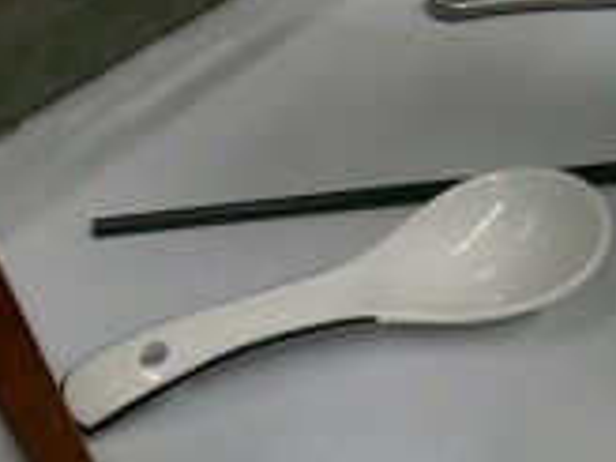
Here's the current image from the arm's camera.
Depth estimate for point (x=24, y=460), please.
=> Approximately 156 mm.
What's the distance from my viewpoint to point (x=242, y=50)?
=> 285 mm, roughly.
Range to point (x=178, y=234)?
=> It's 211 mm away.
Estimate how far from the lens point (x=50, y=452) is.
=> Its depth is about 148 mm.
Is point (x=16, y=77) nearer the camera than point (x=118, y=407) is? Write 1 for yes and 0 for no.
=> 0
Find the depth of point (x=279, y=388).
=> Maybe 176 mm.
